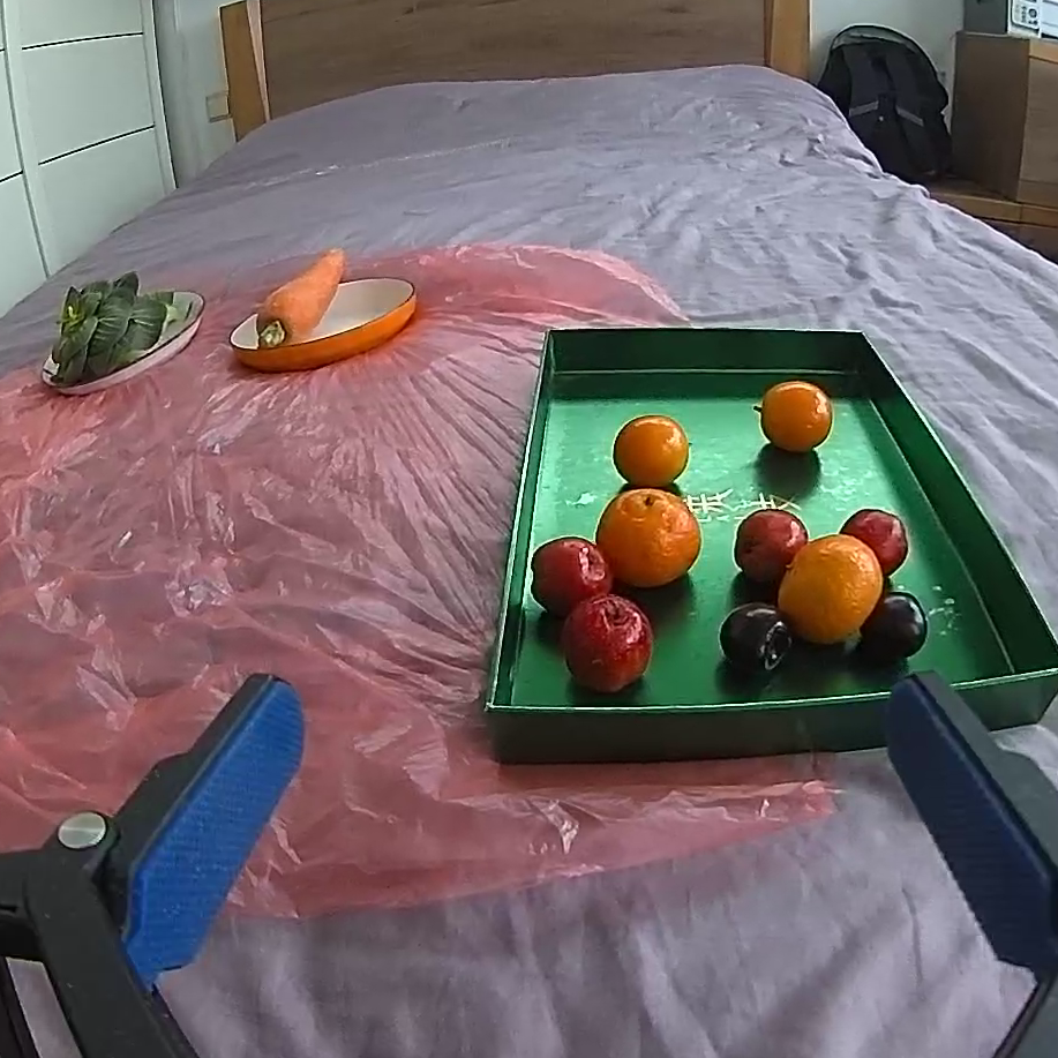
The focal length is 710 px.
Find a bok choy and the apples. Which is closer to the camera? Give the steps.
Bok choy: at (96, 316), depth ≈ 53.3 cm
Apples: at (606, 640), depth ≈ 25.5 cm
Compare the depths: 25.5 < 53.3
Closer to the camera: apples
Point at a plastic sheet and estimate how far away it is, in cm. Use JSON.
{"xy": [178, 542], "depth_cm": 34.2}
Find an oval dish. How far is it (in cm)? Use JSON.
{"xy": [374, 329], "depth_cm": 54.4}
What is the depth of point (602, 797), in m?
0.202
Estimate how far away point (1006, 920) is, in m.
0.062
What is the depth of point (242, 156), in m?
1.348
